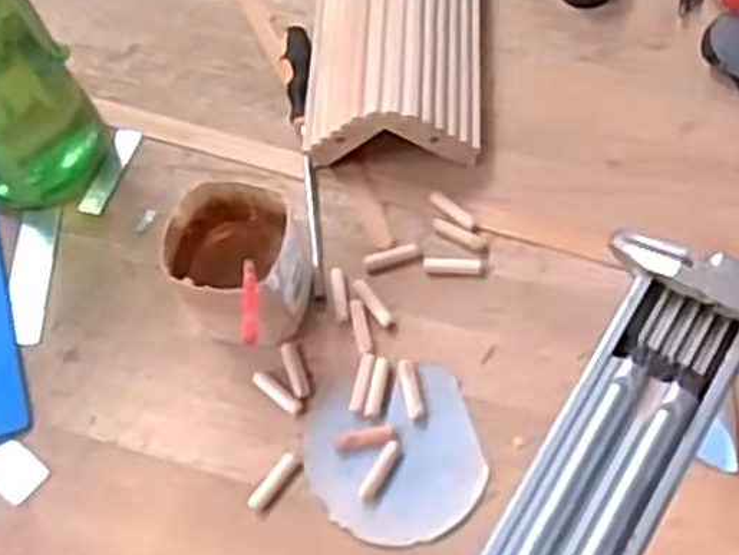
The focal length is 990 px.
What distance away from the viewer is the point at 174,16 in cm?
82.5

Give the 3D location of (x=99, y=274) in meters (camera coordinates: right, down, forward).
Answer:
(-0.192, -0.003, 0.725)

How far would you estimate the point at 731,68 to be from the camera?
720 millimetres

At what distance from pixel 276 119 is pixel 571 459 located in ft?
1.712

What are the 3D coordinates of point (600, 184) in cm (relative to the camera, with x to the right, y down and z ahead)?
(16.6, -6.7, 70.4)

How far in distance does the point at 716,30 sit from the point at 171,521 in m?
0.516

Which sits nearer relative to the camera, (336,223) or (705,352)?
(705,352)

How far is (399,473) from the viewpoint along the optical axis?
0.629 meters

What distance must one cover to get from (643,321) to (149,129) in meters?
0.552

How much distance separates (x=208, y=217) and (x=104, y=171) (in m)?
0.145

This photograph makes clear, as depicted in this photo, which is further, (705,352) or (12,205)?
(12,205)

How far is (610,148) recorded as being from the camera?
0.717 meters

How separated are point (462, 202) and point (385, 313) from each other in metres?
0.101

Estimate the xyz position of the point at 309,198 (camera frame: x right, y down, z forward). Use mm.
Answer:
(-44, -58, 727)

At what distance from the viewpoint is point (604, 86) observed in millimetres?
744

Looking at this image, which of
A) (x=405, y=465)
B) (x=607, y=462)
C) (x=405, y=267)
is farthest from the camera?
(x=405, y=267)

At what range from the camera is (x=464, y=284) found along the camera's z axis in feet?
2.244

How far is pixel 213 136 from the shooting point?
0.767 metres

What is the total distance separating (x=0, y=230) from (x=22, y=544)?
0.766 feet

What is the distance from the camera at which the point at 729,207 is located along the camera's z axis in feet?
2.231

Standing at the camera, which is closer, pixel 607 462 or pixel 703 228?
pixel 607 462

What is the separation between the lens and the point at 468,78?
719 mm

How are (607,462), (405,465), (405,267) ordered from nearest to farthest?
(607,462)
(405,465)
(405,267)
